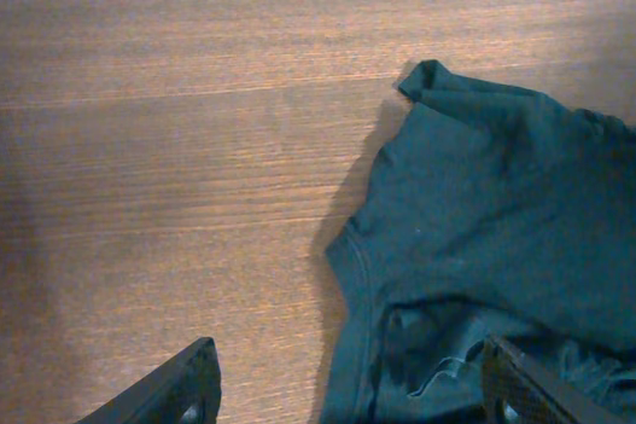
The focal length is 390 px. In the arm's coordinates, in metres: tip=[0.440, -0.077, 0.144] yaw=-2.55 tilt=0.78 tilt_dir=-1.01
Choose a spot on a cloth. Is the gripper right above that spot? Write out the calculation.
Cloth: at (541, 231)
Where the gripper would land: (342, 353)
Error right in the image ~ 0.135 m
Error up in the image ~ 0.081 m
Image right, in the arm's axes = (cos(yaw), sin(yaw)) = (cos(-2.55), sin(-2.55)) = (-0.830, -0.558)
Image up, in the arm's axes = (-sin(yaw), cos(yaw)) = (0.558, -0.830)
Move = error right * image right + error up * image up = 0.135 * (-0.830, -0.558) + 0.081 * (0.558, -0.830) = (-0.067, -0.143) m
Goal = tip + move = (0.440, -0.077) + (-0.067, -0.143) = (0.373, -0.220) m
Length of the move = sqrt((-0.067)**2 + (-0.143)**2) = 0.158 m
Lined up (within 0.02 m)? 0.158 >= 0.02, so no
